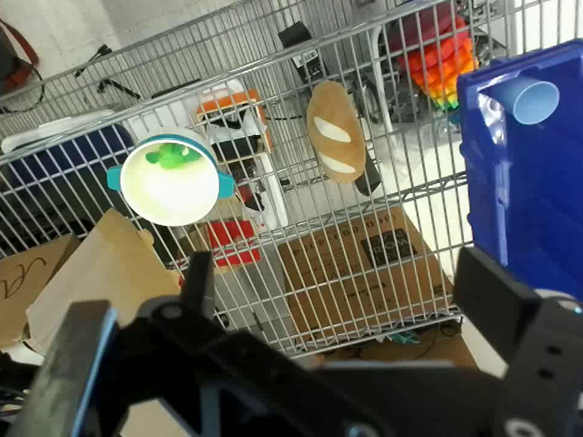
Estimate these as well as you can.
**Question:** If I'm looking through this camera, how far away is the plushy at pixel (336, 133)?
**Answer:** roughly 56.1cm

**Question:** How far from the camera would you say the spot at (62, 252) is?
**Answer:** roughly 63.1cm

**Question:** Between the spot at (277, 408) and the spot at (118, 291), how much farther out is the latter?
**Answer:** roughly 52.4cm

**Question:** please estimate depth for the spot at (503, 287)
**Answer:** roughly 13.6cm

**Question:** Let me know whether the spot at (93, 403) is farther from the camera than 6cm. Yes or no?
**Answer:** yes

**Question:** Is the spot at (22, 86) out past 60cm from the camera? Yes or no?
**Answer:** yes

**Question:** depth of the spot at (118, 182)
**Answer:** roughly 57.7cm

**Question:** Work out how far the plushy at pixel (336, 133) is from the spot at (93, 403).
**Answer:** roughly 50.6cm

